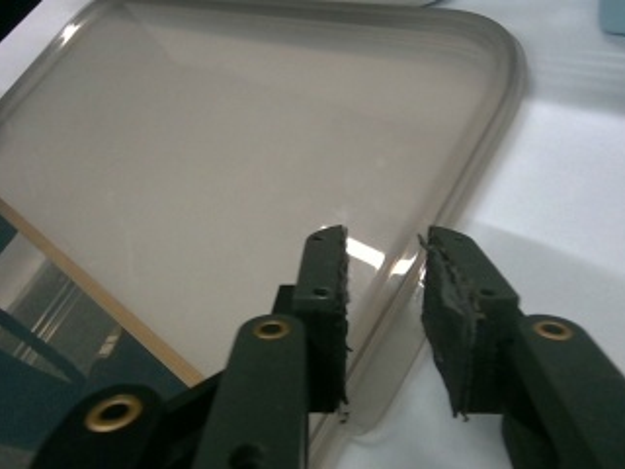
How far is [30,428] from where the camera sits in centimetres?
15.0

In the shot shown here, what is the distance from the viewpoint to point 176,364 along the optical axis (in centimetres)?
14.0

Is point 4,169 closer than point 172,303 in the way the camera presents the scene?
No

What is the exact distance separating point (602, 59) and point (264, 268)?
12.5cm

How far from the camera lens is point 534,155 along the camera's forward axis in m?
0.12

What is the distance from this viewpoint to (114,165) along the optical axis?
0.21 metres

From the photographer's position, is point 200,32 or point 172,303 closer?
point 172,303

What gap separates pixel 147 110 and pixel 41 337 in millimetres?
115

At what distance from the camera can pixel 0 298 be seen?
0.20 meters

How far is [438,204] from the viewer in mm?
124

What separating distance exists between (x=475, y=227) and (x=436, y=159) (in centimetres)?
2.7

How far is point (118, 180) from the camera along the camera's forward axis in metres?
0.20

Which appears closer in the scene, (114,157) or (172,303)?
(172,303)

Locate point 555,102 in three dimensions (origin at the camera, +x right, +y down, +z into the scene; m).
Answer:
(0.074, -0.040, 0.123)

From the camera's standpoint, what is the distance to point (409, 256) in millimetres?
120

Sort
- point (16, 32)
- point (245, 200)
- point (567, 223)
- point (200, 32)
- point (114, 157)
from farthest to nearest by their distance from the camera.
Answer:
1. point (16, 32)
2. point (200, 32)
3. point (114, 157)
4. point (245, 200)
5. point (567, 223)

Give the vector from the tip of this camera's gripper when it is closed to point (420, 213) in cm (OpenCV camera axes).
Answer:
(1.4, -1.5, 1.4)

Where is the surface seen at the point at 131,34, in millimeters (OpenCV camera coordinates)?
(-111, -124, 271)

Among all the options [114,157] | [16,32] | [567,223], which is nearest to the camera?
[567,223]

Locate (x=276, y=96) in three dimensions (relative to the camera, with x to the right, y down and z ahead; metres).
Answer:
(-0.015, -0.059, 0.182)

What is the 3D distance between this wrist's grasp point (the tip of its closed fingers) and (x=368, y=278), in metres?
0.01

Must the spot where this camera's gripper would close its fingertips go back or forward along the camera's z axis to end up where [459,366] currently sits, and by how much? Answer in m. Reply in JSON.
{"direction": "back", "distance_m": 0.036}

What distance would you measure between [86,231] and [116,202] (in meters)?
0.02

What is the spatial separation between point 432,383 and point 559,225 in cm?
5.3

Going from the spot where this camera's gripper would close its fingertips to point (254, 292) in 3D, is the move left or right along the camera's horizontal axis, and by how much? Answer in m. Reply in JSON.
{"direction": "left", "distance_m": 0.037}

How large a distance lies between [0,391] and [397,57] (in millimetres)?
200

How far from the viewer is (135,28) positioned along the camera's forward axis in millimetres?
273
